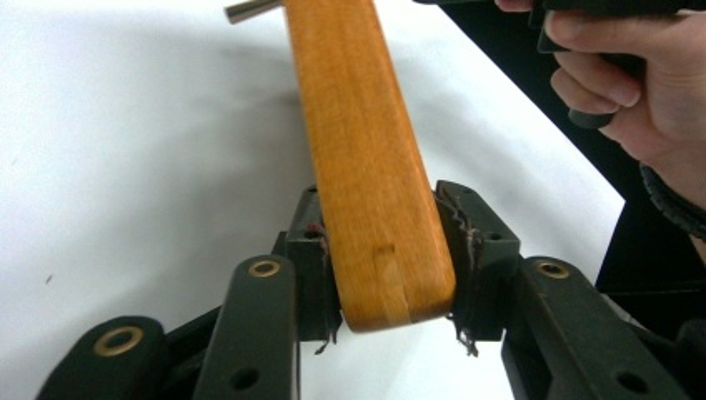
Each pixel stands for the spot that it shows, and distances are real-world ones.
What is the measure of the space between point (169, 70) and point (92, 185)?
78 millimetres

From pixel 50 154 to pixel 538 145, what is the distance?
37.1 cm

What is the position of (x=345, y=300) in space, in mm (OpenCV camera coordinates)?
(-2, 23, 81)

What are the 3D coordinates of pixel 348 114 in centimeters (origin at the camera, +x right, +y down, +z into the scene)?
(-0.1, -2.2, 9.4)

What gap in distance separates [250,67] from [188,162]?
0.08 metres

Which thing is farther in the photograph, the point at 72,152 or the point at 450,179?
the point at 450,179

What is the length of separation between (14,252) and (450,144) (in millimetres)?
254

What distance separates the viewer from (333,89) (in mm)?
97

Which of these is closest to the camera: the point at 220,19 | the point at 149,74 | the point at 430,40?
the point at 149,74

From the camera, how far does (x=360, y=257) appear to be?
3.24 inches

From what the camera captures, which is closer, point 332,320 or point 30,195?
point 332,320

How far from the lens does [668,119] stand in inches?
7.74

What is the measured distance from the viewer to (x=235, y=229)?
160 millimetres

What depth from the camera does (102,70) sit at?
169 mm

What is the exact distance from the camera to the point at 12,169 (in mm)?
130

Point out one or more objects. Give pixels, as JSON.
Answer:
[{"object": "short metal pin", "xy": [252, 12]}]

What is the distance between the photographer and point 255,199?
0.566ft

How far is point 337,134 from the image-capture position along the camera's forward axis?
0.09 meters
